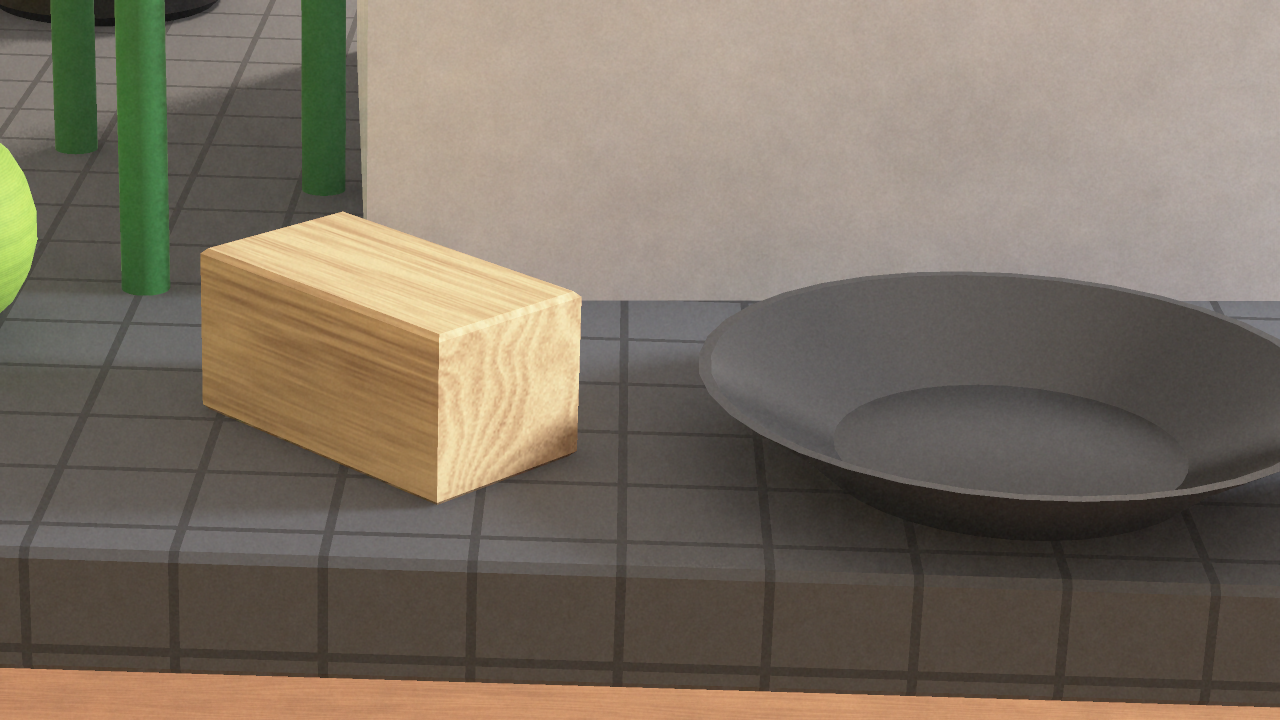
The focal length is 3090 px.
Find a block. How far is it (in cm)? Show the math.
Position in the image: (391, 354)
Edge pixels: (201, 293), (577, 423)
Size in pixels = √((577 − 201)² + (423 − 293)²) = 398 px
Actual size ≈ 9.7 cm
Depth = focal length × actual size / size in pixels = 3090 × 9.7 / 398 = 75.3 cm
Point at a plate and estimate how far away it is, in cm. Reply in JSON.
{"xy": [1005, 398], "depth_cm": 77.6}
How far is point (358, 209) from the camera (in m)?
0.91
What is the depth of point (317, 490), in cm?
71.6
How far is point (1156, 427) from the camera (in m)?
0.76
